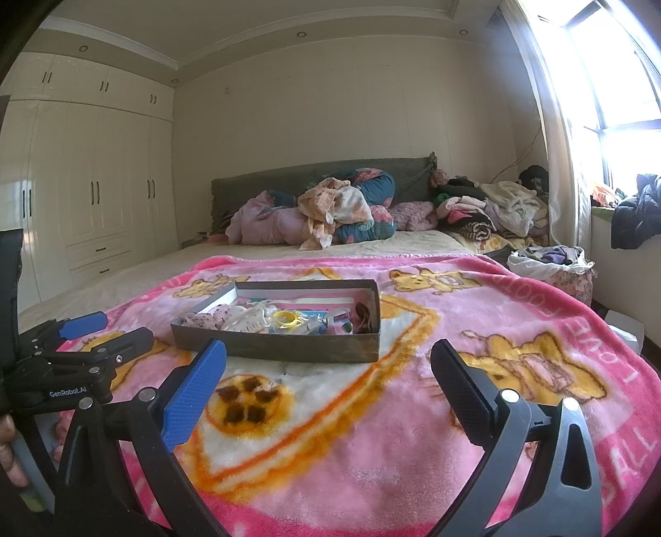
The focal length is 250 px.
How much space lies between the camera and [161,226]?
8.075 ft

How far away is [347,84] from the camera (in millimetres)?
2023

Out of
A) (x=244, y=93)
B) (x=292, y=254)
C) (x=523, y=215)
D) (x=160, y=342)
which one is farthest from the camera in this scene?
(x=244, y=93)

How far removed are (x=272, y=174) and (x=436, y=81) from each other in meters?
1.919

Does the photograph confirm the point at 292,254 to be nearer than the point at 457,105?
Yes

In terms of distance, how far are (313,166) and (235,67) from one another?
1.716 m

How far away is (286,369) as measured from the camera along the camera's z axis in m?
0.283

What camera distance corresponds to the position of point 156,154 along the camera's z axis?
7.320 feet

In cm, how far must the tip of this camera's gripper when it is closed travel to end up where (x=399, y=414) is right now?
12.3

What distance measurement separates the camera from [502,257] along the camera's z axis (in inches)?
51.04

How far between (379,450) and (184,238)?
3.165 m

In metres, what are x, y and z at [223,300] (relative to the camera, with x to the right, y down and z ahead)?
(-0.213, 0.060, 0.482)

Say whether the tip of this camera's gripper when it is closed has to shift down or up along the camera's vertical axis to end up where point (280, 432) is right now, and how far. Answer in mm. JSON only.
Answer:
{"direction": "down", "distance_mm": 104}

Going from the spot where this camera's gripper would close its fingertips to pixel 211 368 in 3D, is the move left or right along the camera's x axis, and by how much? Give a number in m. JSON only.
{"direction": "left", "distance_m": 0.047}

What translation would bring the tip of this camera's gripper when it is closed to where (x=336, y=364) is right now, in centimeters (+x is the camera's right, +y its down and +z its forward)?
(0.9, 7.4, 15.5)

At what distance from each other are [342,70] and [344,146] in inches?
34.73

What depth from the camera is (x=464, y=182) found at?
1.732 m

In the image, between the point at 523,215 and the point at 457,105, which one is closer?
the point at 523,215

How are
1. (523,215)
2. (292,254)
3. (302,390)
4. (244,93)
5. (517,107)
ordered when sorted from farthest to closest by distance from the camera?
(244,93)
(517,107)
(523,215)
(292,254)
(302,390)

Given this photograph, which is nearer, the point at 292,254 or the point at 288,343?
the point at 288,343

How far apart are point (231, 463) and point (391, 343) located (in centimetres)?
24.2

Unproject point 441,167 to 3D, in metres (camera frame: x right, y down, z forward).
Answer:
(1.053, -0.968, 2.061)

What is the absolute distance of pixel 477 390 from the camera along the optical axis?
0.066 m

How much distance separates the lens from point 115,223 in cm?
180.1

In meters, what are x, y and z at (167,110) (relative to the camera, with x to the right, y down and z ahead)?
(-2.026, -2.021, 2.221)

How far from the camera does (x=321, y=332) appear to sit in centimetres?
32.6

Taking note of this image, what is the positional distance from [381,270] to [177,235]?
114.09 inches
